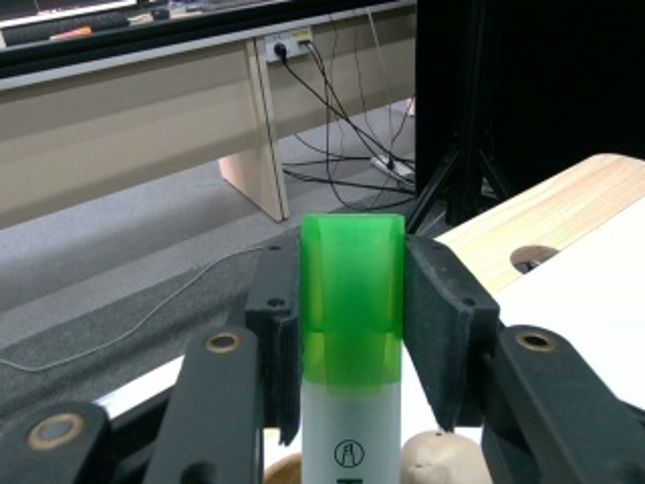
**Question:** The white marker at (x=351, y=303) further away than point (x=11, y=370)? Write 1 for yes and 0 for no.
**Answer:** 0

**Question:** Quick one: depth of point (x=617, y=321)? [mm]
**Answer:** 287 mm.

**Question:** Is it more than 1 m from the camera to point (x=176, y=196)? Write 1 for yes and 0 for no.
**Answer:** 1

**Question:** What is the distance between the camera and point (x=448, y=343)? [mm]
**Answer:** 76 mm.

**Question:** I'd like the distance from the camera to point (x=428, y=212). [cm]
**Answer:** 147.7 cm.

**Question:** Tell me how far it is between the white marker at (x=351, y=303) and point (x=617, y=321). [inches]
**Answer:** 10.7 in.

